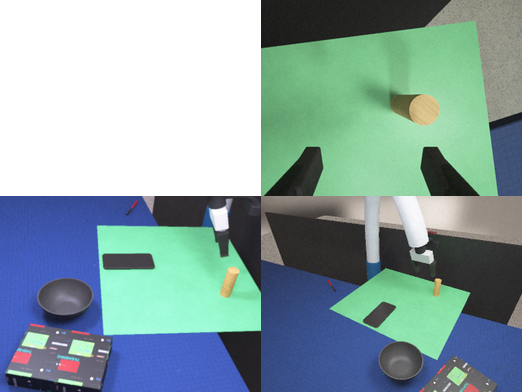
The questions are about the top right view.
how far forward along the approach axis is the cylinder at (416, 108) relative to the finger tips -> 41 millimetres
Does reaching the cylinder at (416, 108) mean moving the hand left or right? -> right
